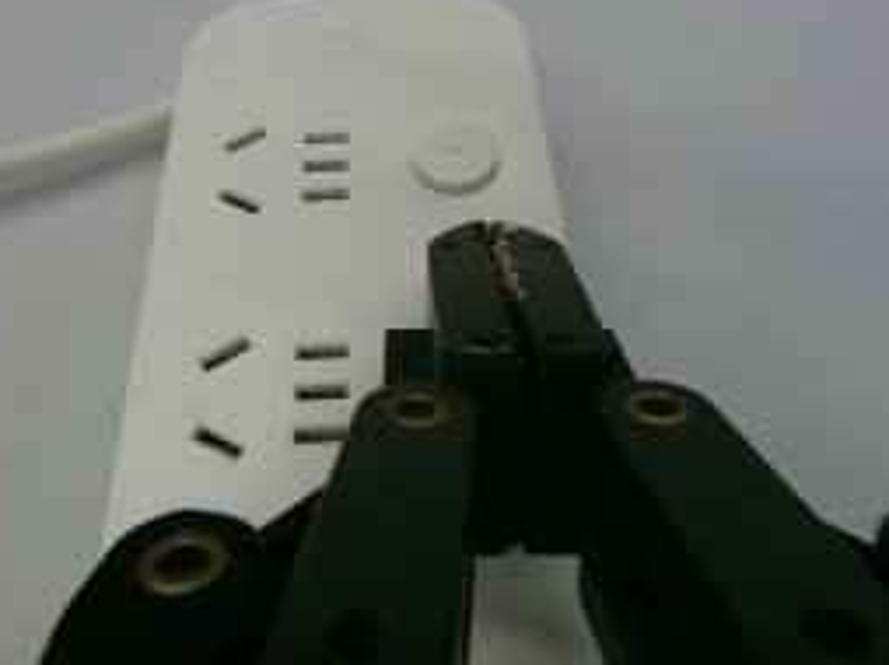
How far from the camera would you say the round button is? Report lengths in centimetres. Just the number. 12.1
To pick up the round button, how wide is it across? Report lengths in centimetres. Just the number. 1.3
For the log: distance between the white power strip located at (334,243) and the round button located at (460,159)? Report lengths in centimetres. Just the number. 2.4
